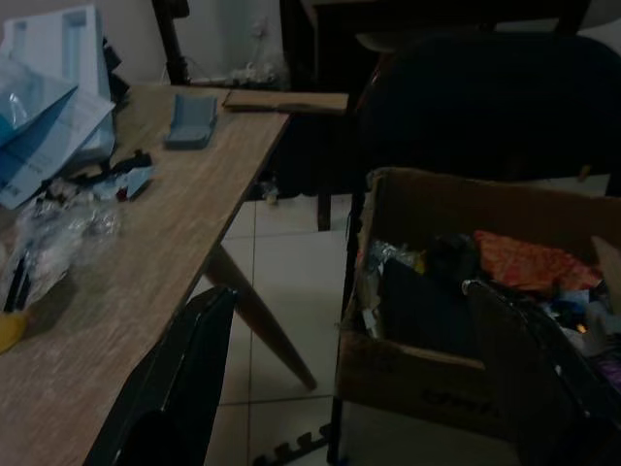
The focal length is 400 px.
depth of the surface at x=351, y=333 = 40 centimetres
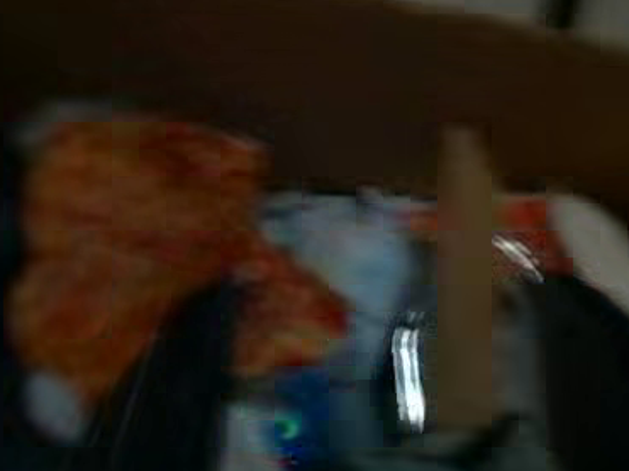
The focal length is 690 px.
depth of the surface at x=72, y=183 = 28 centimetres
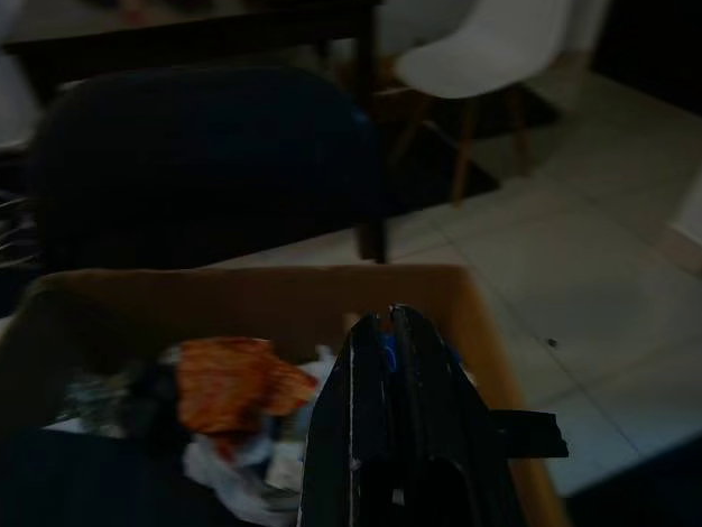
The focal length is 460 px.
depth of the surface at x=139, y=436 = 41 centimetres
